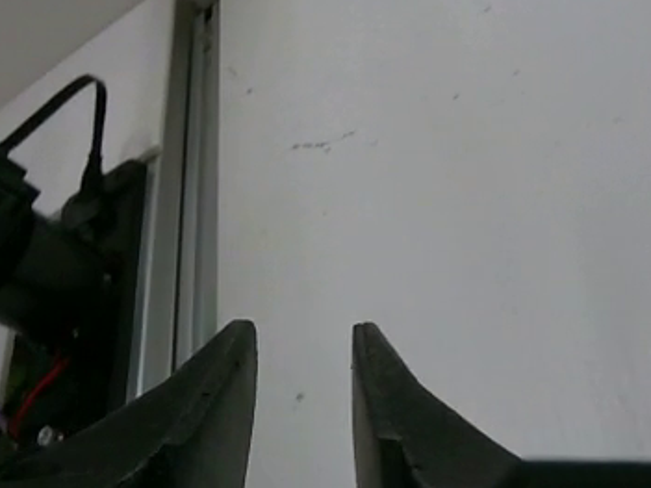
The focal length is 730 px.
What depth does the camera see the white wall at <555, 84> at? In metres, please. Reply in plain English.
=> About 0.309 meters from the camera.
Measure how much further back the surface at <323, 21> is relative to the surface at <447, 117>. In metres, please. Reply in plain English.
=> Close to 0.105 meters.
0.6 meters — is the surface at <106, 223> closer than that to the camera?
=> yes
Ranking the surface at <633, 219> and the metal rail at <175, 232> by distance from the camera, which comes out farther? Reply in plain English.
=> Probably the metal rail at <175, 232>.
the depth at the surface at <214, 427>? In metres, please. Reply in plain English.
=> Looks like 0.100 meters.
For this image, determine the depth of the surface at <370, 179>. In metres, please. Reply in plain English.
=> It's roughly 0.346 meters from the lens.
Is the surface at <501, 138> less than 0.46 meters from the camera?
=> yes
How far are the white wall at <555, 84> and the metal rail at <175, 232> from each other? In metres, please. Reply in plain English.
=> Best guess: 0.230 meters.
